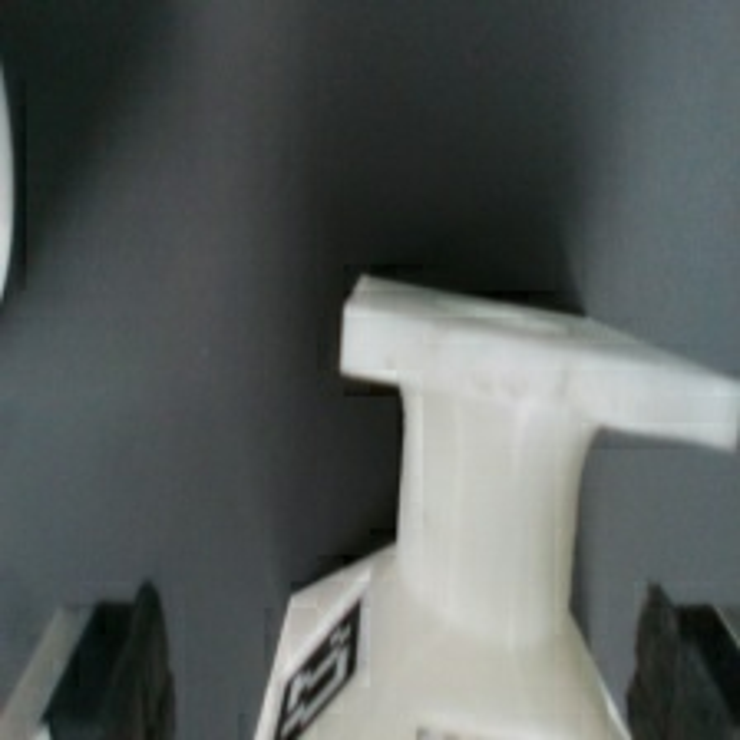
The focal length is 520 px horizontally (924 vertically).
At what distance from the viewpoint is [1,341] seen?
0.133 metres

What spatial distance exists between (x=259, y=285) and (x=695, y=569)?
0.396 ft

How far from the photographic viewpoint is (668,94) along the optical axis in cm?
11.3

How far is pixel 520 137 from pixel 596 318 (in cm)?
3.1

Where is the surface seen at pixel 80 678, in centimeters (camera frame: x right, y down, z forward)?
(-3.9, 2.3, 6.9)

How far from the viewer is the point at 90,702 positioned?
0.067 m

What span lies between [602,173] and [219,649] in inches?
4.85

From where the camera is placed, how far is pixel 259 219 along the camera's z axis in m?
0.123

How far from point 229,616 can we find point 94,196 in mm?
72

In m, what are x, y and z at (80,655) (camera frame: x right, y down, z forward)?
(-0.040, 0.023, 0.072)

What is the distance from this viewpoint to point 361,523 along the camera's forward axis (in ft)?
0.458

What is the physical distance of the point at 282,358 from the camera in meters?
0.130

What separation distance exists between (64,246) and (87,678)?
0.079 m

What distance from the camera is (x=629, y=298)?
4.85 inches

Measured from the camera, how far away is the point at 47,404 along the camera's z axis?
0.447 ft

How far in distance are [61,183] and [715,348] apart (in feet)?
0.514

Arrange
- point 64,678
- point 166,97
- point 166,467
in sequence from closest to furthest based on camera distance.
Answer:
point 64,678, point 166,97, point 166,467

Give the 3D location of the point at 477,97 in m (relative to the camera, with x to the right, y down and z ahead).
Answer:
(0.022, -0.033, 0.115)

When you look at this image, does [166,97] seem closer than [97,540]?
Yes

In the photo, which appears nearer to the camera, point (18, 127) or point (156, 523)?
point (18, 127)

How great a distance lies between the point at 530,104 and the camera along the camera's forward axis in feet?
0.377

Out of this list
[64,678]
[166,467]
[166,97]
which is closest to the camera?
[64,678]
